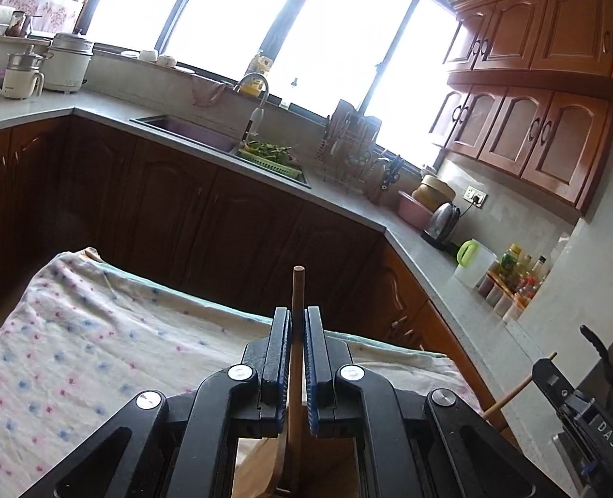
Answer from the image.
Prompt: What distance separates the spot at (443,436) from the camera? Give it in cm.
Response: About 5.8 cm

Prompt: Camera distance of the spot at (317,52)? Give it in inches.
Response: About 59.2 in

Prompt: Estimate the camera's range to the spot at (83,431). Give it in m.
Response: About 0.181 m

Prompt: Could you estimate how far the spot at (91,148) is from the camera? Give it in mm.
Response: About 925 mm

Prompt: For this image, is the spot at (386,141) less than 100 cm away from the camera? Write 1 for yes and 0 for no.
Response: 0

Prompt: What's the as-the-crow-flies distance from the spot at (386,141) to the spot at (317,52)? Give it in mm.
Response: About 708 mm

